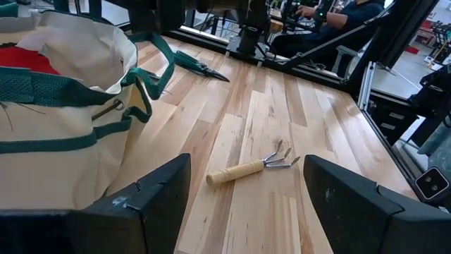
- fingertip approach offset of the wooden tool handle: 0.18 meters
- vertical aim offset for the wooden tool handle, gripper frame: 0.11 meters down
